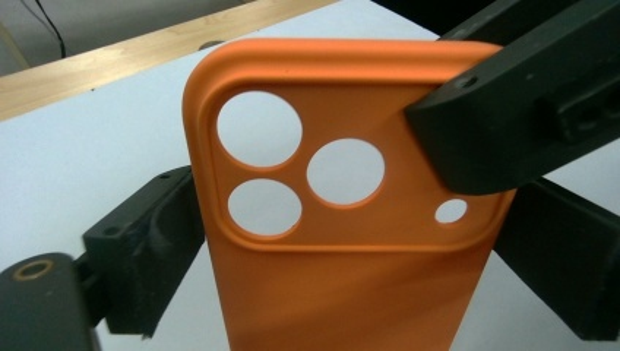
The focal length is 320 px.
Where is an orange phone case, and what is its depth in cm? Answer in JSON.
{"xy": [358, 281], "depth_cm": 8.4}
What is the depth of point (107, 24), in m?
1.549
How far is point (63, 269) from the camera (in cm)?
6.1
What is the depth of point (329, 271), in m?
0.082
